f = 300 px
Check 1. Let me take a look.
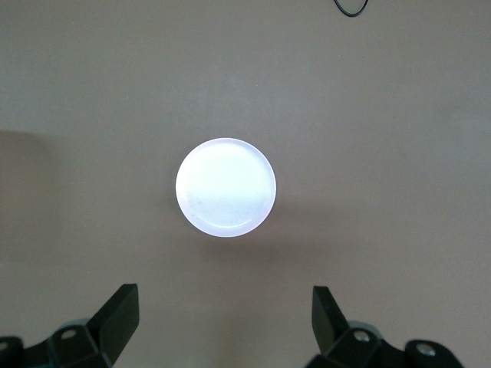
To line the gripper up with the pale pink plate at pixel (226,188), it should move 2.5 cm left and 0.7 cm up.
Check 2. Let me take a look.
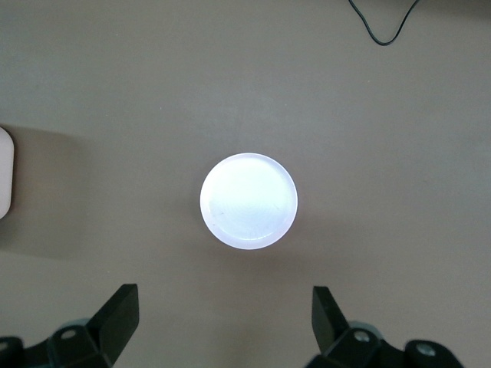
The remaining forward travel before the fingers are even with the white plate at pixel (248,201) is 41.7 cm.
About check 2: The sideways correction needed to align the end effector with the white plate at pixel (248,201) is 1.6 cm right.
